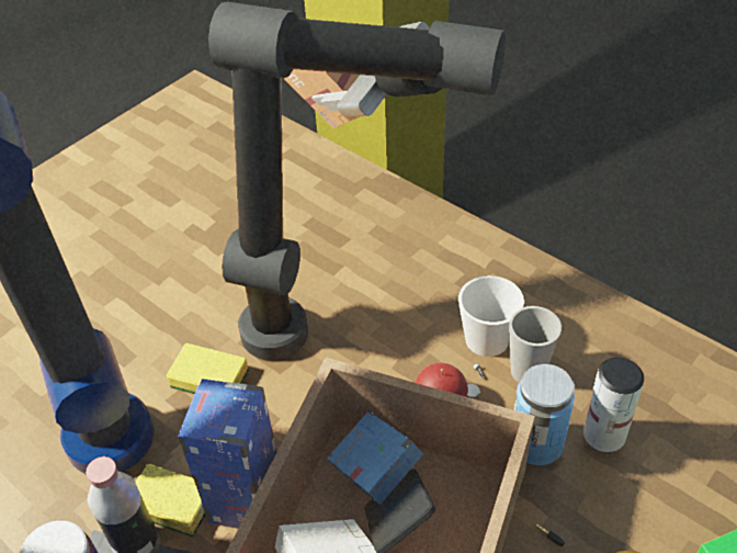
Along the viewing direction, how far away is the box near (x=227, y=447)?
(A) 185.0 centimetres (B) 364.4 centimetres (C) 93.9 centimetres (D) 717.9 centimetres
(C) 93.9 centimetres
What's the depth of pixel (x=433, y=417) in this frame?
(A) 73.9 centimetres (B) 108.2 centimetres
(B) 108.2 centimetres
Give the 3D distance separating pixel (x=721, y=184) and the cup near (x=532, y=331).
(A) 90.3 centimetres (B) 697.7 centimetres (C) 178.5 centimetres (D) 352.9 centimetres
(C) 178.5 centimetres
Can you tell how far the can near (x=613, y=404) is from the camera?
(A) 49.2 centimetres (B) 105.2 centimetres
(B) 105.2 centimetres
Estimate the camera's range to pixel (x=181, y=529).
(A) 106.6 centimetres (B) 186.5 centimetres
(A) 106.6 centimetres
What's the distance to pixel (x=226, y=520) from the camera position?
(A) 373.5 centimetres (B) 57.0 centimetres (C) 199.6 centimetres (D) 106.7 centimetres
(D) 106.7 centimetres
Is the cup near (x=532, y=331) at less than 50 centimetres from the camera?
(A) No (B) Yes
(A) No
